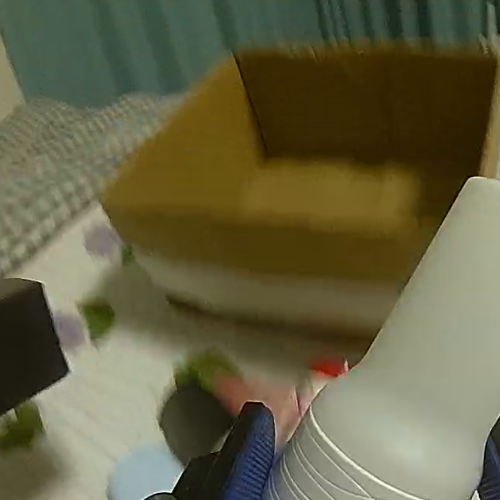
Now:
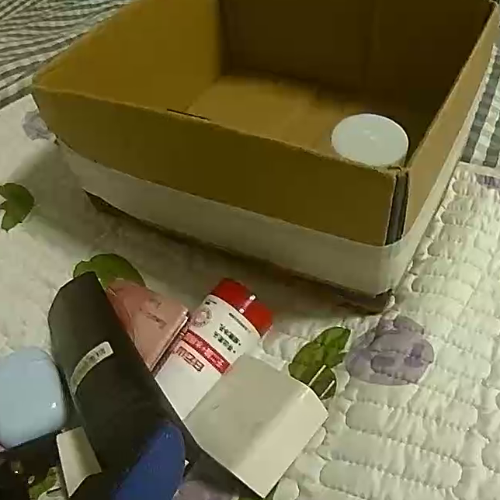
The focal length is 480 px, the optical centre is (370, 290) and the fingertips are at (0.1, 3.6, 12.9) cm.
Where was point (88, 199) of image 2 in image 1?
[168, 304]
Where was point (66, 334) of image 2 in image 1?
[184, 434]
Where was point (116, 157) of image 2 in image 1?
[196, 260]
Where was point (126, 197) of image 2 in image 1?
[209, 295]
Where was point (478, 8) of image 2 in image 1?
[487, 64]
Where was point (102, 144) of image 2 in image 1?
[180, 250]
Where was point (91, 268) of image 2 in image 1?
[190, 367]
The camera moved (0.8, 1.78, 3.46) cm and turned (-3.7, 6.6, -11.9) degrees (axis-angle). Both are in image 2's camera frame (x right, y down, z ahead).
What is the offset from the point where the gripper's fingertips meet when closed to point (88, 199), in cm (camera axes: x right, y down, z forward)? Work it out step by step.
In image 1: (168, 304)
Lens distortion: too large to triangulate
Estimated depth ≈ 28.3 cm
Right of the camera ≈ -19.3 cm
Down from the camera ≈ -6.2 cm
Offset = (right, down, depth) - fingertips = (-19.3, -6.2, 28.3) - (0.1, 3.6, 12.9) = (-19.4, -9.8, 15.4) cm
Would the fingertips close on that exact spot? no
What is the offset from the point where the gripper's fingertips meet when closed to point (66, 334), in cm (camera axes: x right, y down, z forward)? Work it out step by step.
In image 1: (184, 434)
Lens distortion: too large to triangulate
Estimated depth ≈ 19.7 cm
Right of the camera ≈ -14.6 cm
Down from the camera ≈ 2.1 cm
Offset = (right, down, depth) - fingertips = (-14.6, 2.1, 19.7) - (0.1, 3.6, 12.9) = (-14.7, -1.5, 6.8) cm
Would the fingertips close on that exact spot? no
